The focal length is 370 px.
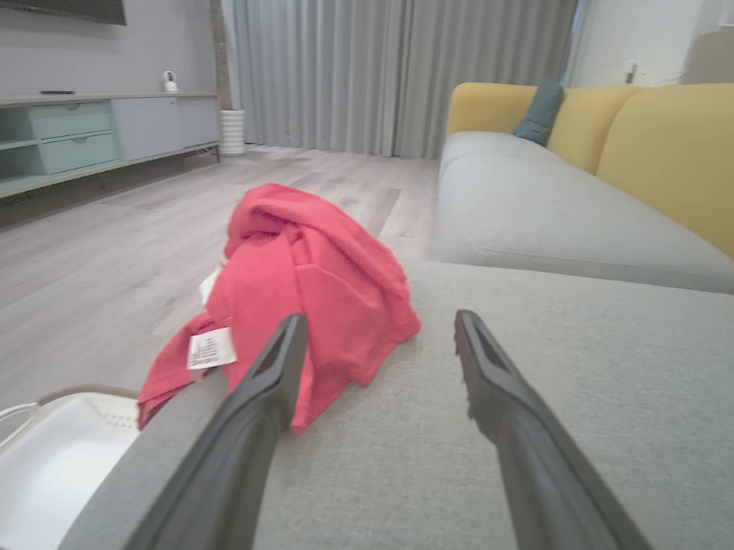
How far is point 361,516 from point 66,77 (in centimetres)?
282.3

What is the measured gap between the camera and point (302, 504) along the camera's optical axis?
0.701 feet

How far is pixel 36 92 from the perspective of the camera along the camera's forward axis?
1944mm

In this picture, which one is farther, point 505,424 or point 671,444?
point 671,444

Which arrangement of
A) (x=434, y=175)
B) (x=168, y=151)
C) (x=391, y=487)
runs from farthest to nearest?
(x=434, y=175) → (x=168, y=151) → (x=391, y=487)

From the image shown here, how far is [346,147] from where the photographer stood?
3.899 m

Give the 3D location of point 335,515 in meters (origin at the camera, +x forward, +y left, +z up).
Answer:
(0.208, 0.018, -0.139)

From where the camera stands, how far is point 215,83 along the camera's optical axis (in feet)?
10.864

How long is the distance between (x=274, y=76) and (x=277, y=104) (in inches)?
9.82

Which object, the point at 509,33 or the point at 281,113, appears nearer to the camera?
the point at 509,33

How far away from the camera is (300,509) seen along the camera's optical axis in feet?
0.692

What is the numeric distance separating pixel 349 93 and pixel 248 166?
139.5cm

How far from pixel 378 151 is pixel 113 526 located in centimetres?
390.8

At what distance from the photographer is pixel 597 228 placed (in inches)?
28.74

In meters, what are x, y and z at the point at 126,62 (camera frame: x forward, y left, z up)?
(2.484, 1.574, 1.397)

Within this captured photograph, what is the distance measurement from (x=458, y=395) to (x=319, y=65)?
157.68 inches

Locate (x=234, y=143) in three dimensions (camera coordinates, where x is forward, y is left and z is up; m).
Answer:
(3.297, 1.143, 1.140)

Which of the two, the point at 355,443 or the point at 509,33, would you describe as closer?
the point at 355,443

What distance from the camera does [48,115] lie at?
167.0cm

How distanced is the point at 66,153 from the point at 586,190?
2195mm

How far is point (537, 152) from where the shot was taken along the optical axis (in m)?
1.843

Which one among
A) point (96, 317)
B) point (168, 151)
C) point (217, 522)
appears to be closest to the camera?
point (217, 522)

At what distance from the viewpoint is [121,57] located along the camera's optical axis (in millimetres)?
2436
